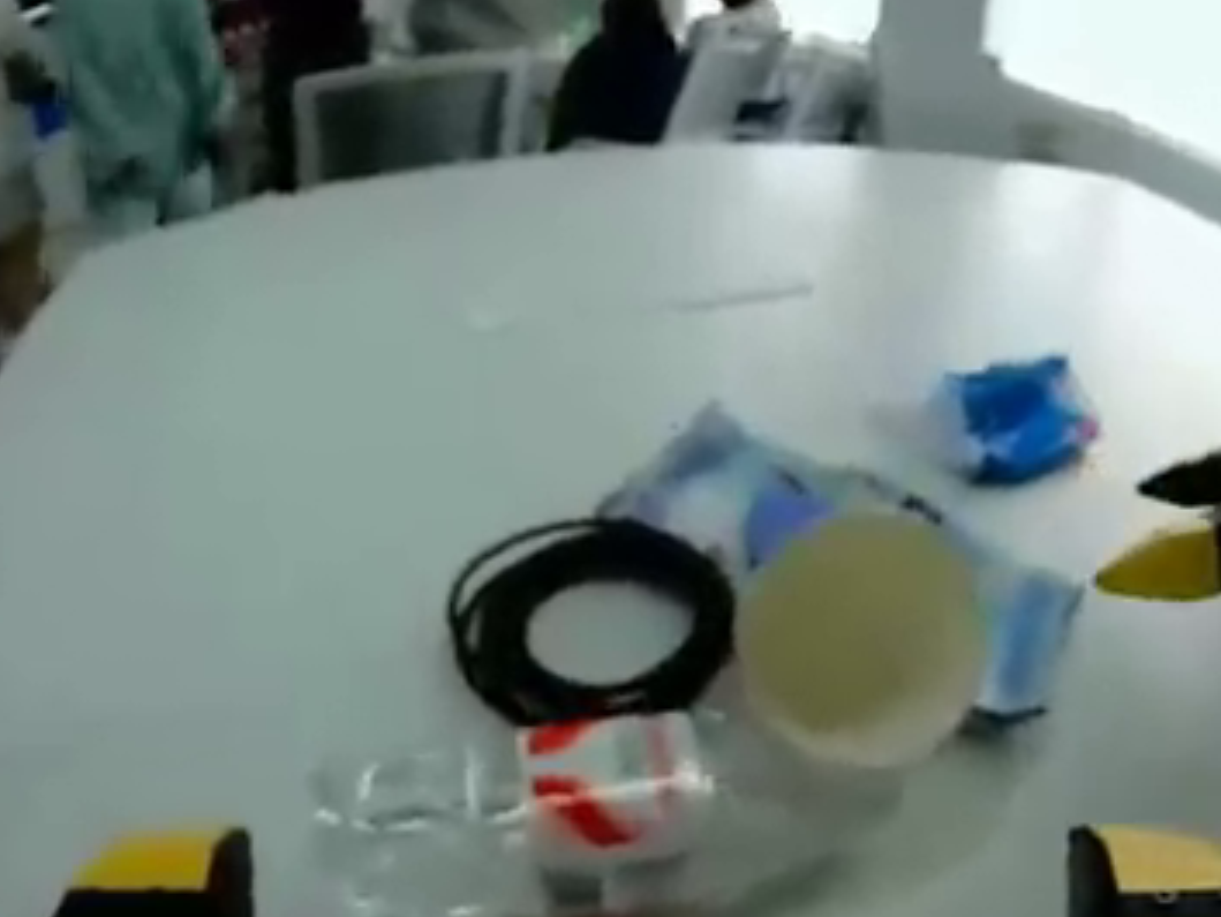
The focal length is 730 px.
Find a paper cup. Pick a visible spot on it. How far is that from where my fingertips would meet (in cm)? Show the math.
Where the fingertips would meet: at (639, 812), depth ≈ 12.4 cm
Paper cup: at (859, 634), depth ≈ 18.8 cm
Forward = object depth − fingertip depth = 18.8 − 12.4 = 6.4 cm
Right of the fingertips ≈ 5.7 cm
Down from the fingertips ≈ -2.3 cm
Straight-line distance = √(forward² + right² + down²) = √(6.4² + 5.7² + (-2.3)²) = 8.9 cm
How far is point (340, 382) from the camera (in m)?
0.446
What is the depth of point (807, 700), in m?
0.186
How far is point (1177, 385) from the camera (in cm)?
53.1
